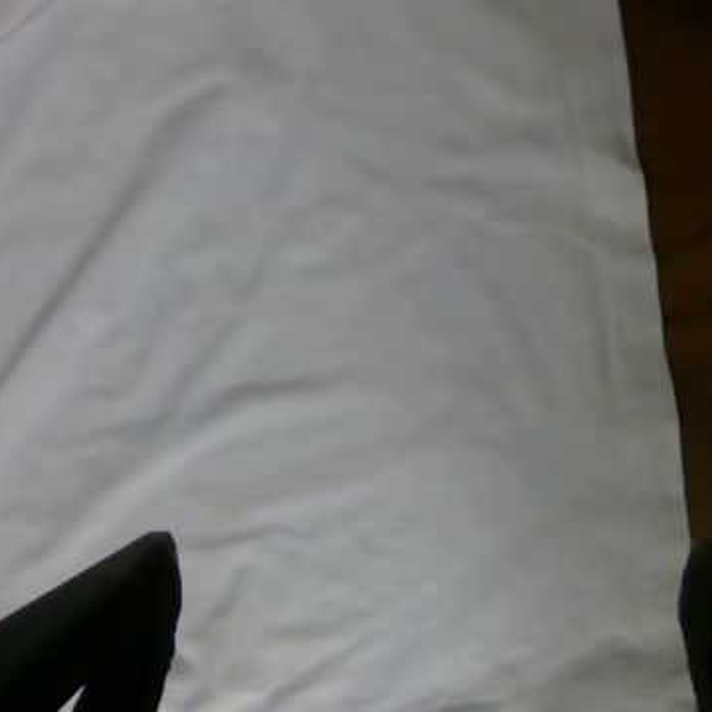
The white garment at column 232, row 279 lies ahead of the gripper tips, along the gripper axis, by 18.1 cm.
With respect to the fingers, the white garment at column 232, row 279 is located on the left.
